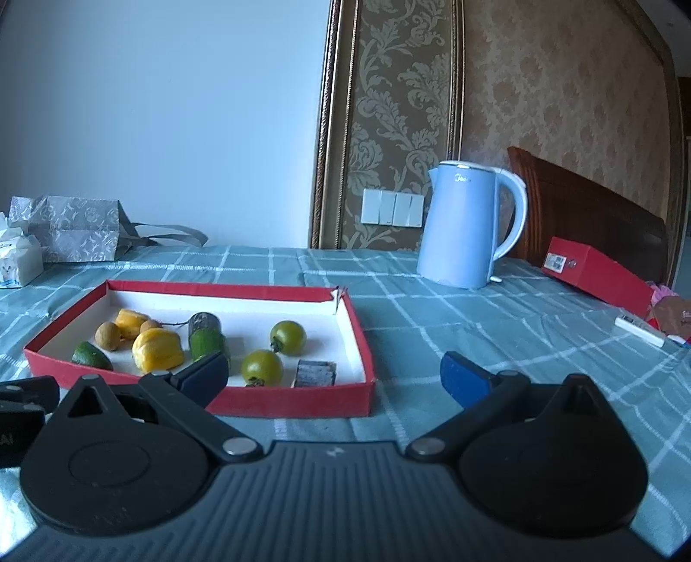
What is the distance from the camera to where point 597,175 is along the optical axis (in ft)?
3.450

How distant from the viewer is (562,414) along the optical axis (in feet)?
0.187

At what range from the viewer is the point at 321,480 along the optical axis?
48mm

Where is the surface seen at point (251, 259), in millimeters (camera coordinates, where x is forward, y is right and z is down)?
(607, -161, -33)

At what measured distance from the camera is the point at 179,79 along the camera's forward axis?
64.5cm

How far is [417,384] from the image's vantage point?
282mm

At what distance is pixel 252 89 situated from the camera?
0.693 m

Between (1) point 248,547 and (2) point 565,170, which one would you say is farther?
(2) point 565,170

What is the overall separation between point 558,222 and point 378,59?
0.795m

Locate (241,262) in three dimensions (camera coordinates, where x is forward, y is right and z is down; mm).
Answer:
(584, -175, -26)

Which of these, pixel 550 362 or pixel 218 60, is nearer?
pixel 550 362

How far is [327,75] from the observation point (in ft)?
2.208

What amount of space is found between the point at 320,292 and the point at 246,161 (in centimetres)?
51.0

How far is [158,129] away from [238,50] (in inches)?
11.37

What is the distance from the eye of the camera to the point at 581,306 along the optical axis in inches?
19.95

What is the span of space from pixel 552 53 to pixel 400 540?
1.502m

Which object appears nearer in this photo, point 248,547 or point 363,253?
point 248,547

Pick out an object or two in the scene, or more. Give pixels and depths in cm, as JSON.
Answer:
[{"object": "light blue kettle", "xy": [468, 224], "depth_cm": 54.6}, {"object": "red box", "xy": [598, 274], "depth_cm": 53.1}]
